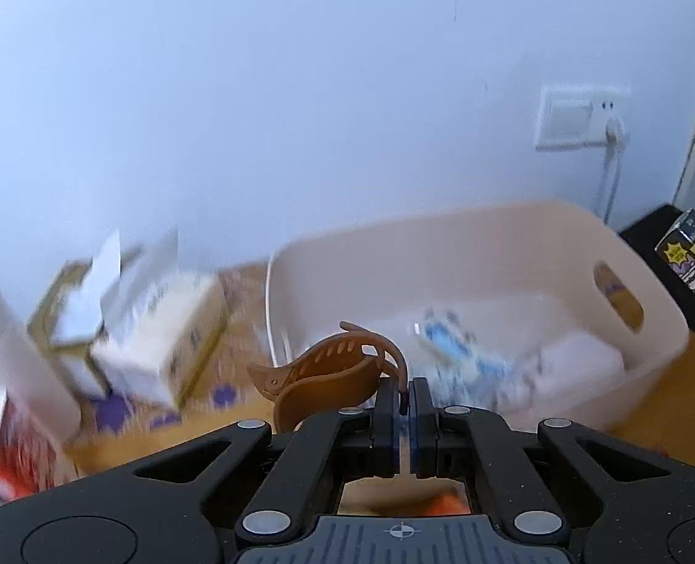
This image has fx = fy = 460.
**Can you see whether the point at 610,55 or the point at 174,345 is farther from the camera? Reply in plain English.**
Checking the point at 610,55 against the point at 174,345, the farther from the camera turns out to be the point at 610,55.

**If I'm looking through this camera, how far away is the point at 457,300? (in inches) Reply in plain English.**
In camera coordinates, the point at 457,300 has a depth of 18.0 in.

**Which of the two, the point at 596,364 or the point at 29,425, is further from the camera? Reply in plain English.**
Of the pair the point at 596,364 and the point at 29,425, the one farther out is the point at 596,364.

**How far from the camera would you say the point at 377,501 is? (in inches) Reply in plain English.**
The scene depth at the point at 377,501 is 11.9 in.

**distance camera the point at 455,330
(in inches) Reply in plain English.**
The z-distance from the camera to the point at 455,330 is 16.2 in.

